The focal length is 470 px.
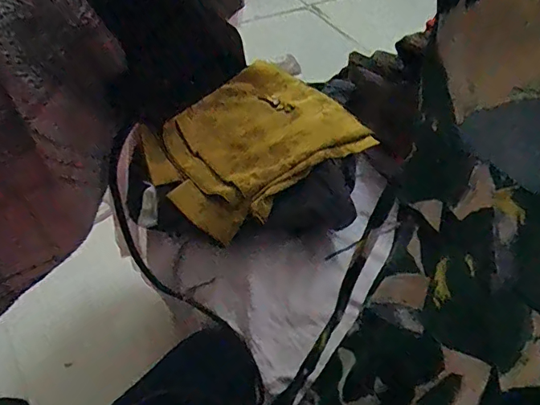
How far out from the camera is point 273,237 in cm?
62.5

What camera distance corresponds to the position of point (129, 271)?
3.554ft

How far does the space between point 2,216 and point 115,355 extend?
99.8cm

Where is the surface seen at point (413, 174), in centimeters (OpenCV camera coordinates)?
(11.2, -2.2, 37.0)

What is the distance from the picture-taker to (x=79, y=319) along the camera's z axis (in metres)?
1.078

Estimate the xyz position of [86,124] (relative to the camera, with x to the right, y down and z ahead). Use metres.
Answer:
(-0.095, -0.040, 0.246)

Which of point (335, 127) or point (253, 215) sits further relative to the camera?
point (335, 127)

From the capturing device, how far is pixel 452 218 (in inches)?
13.12

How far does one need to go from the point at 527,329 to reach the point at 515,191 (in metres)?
0.085

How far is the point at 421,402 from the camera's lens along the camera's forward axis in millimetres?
383

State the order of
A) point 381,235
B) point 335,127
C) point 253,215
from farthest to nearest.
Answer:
point 335,127 > point 253,215 > point 381,235

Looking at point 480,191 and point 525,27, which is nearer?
point 525,27

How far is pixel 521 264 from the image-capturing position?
292 mm

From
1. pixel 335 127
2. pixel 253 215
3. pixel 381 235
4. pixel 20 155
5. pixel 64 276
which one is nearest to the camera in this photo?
pixel 20 155

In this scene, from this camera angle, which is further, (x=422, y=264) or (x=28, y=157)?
(x=422, y=264)

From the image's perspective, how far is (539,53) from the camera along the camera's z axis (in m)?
0.263

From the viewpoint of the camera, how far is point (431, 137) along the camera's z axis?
13.63 inches

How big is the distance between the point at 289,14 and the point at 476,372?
211.9 cm

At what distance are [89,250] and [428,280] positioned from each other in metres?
0.816

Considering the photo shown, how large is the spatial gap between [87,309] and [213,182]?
57.3 cm

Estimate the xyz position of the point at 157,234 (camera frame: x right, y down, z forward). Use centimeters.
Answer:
(-16.5, 4.6, 69.5)

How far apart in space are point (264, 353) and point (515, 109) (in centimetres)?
43.8

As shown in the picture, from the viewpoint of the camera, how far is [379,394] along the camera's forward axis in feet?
1.383
